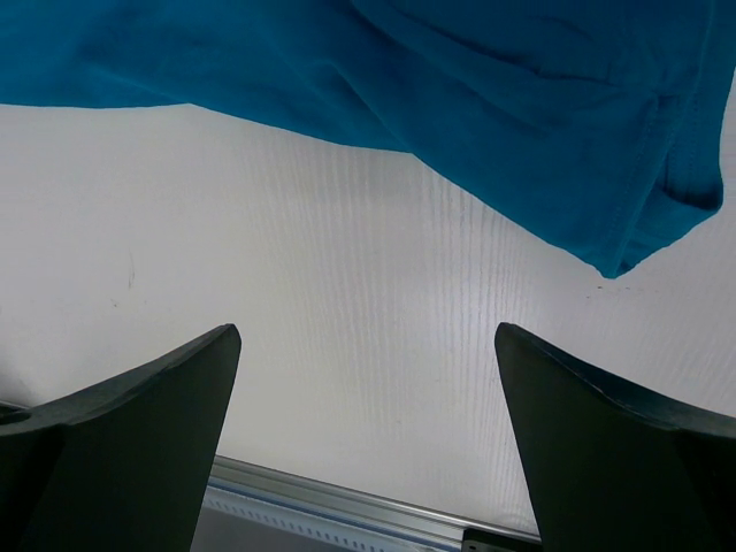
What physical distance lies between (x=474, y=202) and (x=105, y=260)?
268 mm

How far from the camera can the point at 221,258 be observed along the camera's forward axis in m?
0.287

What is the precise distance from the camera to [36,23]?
21.3 centimetres

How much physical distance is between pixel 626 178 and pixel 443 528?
1.211 ft

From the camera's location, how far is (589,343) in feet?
0.803

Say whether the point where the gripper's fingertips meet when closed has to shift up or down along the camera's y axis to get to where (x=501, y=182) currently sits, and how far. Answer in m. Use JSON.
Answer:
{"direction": "up", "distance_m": 0.060}

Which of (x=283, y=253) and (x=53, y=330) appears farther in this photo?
(x=53, y=330)

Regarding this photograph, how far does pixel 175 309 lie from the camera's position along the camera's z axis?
335mm

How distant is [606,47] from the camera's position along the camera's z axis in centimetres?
14.9

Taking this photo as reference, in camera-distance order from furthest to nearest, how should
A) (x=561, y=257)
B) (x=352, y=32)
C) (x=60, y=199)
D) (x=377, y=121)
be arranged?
(x=60, y=199), (x=561, y=257), (x=377, y=121), (x=352, y=32)

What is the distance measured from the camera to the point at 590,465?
87 millimetres

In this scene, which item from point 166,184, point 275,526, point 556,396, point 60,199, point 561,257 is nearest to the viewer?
point 556,396

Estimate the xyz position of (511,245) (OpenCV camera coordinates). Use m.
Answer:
(0.070, -0.018, 0.223)

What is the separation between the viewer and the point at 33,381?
0.495 meters

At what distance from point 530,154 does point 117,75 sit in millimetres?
197

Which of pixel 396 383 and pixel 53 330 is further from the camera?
pixel 53 330

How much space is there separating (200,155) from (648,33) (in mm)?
209

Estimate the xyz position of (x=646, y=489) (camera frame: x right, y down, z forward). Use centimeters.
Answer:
(4.3, 3.2, 6.9)

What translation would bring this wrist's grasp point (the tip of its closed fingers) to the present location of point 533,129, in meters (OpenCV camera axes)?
(0.063, -0.076, 0.020)

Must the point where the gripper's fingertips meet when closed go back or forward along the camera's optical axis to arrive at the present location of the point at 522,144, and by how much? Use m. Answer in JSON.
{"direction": "forward", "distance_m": 0.026}

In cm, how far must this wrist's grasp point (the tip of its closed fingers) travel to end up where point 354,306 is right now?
13.0

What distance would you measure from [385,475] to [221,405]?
0.295 meters

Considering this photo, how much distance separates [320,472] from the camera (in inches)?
16.68

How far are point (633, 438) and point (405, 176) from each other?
16.5 cm

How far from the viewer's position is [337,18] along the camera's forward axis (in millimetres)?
167

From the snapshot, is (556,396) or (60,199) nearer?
(556,396)

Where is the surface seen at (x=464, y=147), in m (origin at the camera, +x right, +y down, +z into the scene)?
(0.039, -0.055, 0.184)
